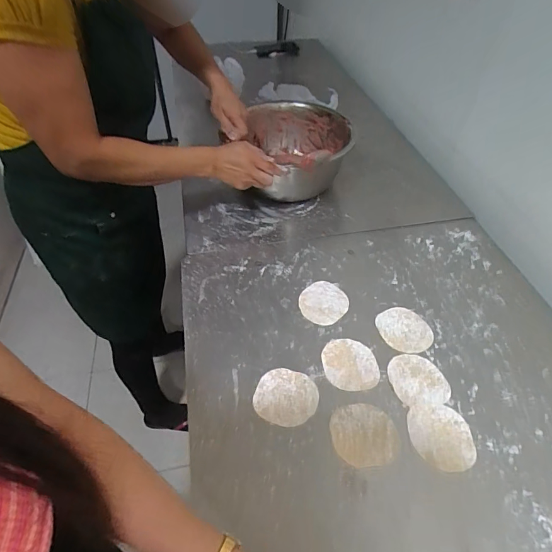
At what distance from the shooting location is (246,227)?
30.66 inches

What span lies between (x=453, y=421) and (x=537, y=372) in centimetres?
16.5

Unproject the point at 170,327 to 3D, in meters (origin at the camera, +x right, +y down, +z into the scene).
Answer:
(-0.414, 0.204, 1.496)

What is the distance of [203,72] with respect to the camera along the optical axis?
0.79m

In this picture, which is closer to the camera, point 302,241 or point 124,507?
point 124,507

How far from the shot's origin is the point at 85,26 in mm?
569

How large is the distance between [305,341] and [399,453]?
19.9cm

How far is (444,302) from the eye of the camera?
2.119ft

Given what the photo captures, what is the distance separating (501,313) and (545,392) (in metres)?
0.13

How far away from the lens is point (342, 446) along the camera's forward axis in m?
0.49

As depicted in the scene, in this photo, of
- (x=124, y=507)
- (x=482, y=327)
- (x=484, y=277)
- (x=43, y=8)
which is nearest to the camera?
(x=124, y=507)

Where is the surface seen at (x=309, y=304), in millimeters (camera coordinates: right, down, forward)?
(57, 48, 643)

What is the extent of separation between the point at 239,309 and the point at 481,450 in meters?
0.39

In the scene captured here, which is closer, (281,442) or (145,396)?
(281,442)

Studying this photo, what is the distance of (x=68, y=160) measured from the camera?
595 millimetres

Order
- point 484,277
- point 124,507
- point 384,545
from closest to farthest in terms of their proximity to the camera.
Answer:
point 124,507
point 384,545
point 484,277

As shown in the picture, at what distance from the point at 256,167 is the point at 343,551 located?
59.6cm

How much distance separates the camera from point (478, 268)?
0.70m

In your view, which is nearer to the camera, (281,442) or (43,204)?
(281,442)

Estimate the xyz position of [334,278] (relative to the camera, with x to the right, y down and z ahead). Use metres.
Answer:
(0.105, 0.005, 0.679)

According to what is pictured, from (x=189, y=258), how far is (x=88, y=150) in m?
0.24

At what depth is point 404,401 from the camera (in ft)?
1.73

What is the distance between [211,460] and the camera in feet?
1.55
